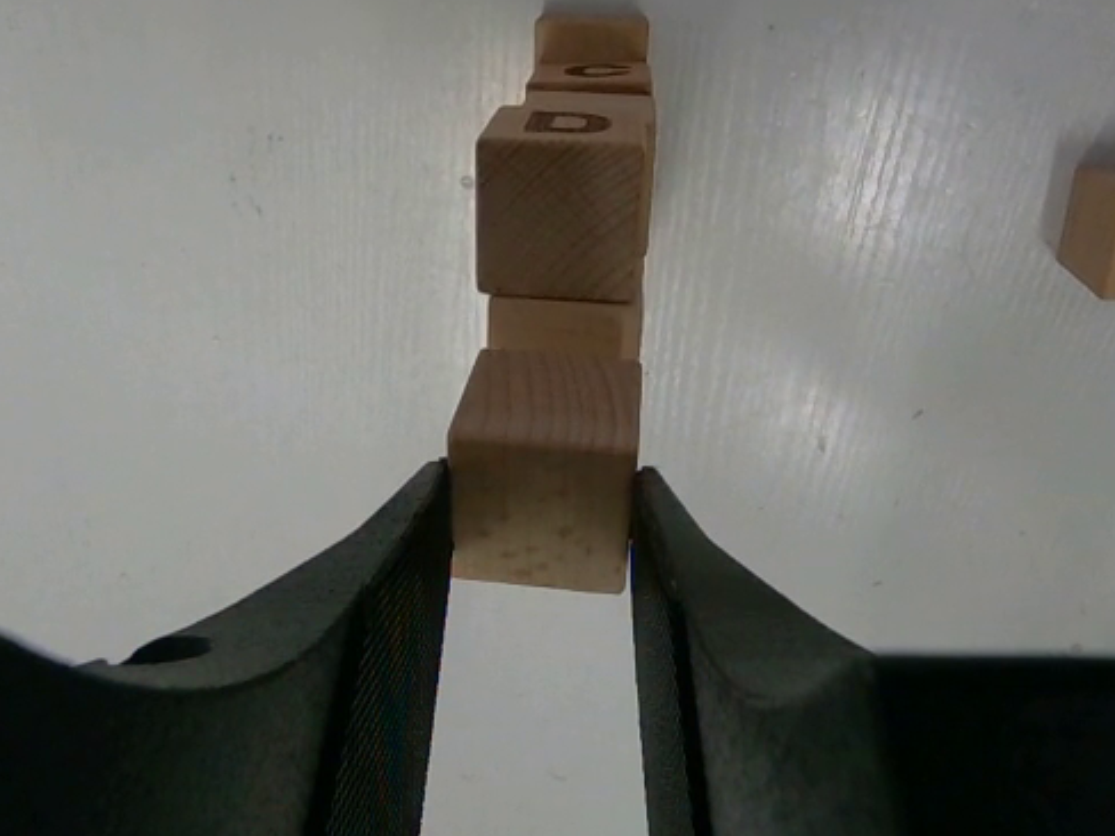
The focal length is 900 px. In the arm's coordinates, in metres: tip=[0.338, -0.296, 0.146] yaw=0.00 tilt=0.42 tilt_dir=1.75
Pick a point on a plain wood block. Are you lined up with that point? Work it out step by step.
Plain wood block: at (563, 170)
Where the gripper would land: (541, 477)
Error right in the picture ≈ 0.000 m
Error up in the picture ≈ 0.044 m
Picture right, in the arm's axes = (cos(yaw), sin(yaw)) = (cos(0.00), sin(0.00)) = (1.000, 0.000)
Picture up, in the arm's axes = (-sin(yaw), cos(yaw)) = (0.000, 1.000)
Move = error right × picture right + error up × picture up = 0.000 × (1.000, 0.000) + 0.044 × (0.000, 1.000) = (0.000, 0.044) m
Goal = tip + move = (0.338, -0.296) + (0.000, 0.044) = (0.338, -0.252) m
Length of the move = √(0.000² + 0.044²) = 0.044 m
Lined up (within 0.02 m)? 0.044 ≥ 0.02, so no
